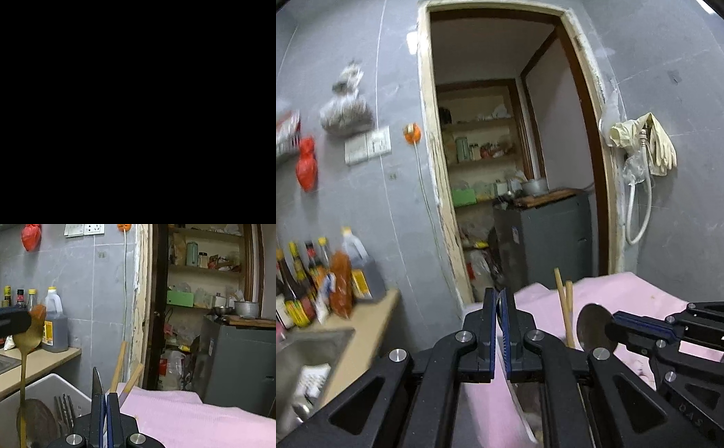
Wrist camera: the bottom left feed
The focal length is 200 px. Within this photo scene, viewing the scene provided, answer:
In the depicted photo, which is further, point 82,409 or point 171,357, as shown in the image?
point 171,357

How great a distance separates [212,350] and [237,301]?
18.84 inches

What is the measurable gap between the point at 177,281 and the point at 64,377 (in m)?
1.530

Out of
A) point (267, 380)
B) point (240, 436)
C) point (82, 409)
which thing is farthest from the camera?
point (267, 380)

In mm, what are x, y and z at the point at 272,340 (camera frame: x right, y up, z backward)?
(773, -11, -954)

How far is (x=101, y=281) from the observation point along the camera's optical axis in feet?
2.381

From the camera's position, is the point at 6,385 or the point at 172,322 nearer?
the point at 6,385

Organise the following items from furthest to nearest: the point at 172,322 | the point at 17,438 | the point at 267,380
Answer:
the point at 172,322 > the point at 267,380 > the point at 17,438

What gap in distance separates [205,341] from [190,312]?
0.712m

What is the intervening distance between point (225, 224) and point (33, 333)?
7.194 feet

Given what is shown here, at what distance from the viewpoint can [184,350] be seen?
6.121 ft

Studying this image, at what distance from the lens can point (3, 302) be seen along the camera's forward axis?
2.364 feet

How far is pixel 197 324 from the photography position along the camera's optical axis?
1973 millimetres

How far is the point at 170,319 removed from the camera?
2.039 meters

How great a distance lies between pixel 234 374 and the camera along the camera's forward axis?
1021 mm

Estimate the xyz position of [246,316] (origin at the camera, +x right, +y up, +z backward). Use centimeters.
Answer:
(73.2, 14.0, -120.1)

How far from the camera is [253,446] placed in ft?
1.018

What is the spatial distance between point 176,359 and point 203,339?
0.368 metres

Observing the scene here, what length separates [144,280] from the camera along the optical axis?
70.8cm

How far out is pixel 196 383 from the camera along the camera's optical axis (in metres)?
1.436

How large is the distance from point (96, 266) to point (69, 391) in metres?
0.618

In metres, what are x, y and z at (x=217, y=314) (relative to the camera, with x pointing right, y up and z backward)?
(0.565, 0.157, -1.333)

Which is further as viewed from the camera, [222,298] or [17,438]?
[222,298]
